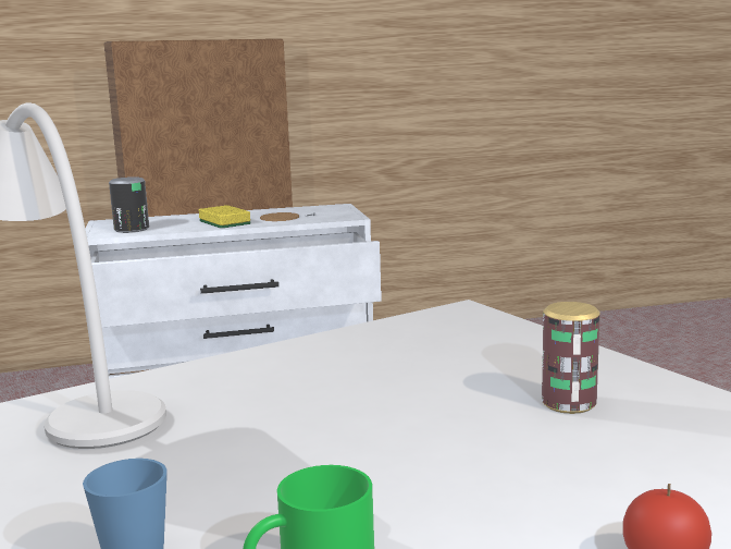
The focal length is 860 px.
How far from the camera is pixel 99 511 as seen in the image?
0.714m

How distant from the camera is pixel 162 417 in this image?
1031 mm

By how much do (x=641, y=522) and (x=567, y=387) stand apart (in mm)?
327

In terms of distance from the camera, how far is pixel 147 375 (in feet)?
3.936

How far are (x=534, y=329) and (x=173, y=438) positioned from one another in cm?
59.5

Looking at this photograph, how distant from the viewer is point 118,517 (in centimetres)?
71.2

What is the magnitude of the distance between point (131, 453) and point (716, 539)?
60.8 centimetres

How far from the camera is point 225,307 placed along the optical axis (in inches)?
68.11

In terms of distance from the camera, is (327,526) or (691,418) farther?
(691,418)

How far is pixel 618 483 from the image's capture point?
0.856 meters

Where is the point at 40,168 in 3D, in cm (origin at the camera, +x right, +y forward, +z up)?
(-38.5, 104.0, 12.6)

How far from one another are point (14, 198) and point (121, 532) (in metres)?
0.471

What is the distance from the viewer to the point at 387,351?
4.131 ft

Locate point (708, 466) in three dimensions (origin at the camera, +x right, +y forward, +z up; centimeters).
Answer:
(35.5, 88.1, -19.8)

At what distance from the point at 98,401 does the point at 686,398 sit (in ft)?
2.334

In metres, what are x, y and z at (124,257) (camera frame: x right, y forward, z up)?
(-0.520, 1.885, 0.036)

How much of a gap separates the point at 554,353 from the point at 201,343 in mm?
1063

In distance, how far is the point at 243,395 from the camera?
111.4cm

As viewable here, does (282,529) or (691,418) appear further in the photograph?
(691,418)

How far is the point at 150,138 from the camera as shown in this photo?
2762 mm
